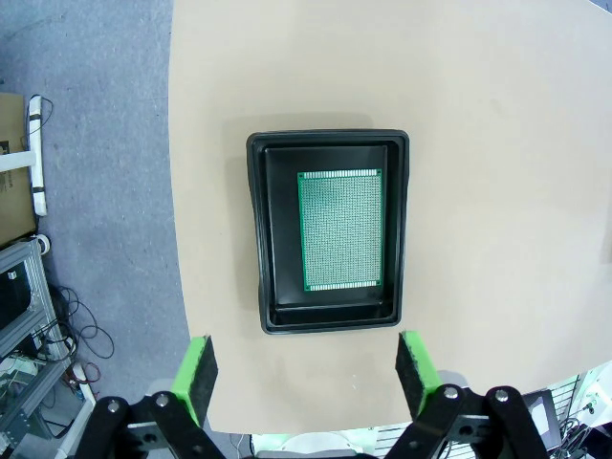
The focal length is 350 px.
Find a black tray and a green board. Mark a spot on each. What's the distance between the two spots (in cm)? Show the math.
Black tray: at (292, 308), depth ≈ 34.7 cm
Green board: at (340, 201), depth ≈ 32.1 cm
Gap across the image ≈ 11.6 cm
Depth gap = 34.7 − 32.1 = 2.6 cm
Straight-line distance = √(gap across the image² + depth gap²) = √(11.6² + 2.6²) = 11.9 cm
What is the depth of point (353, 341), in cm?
36.9
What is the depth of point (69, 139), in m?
1.068
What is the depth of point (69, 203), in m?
1.140
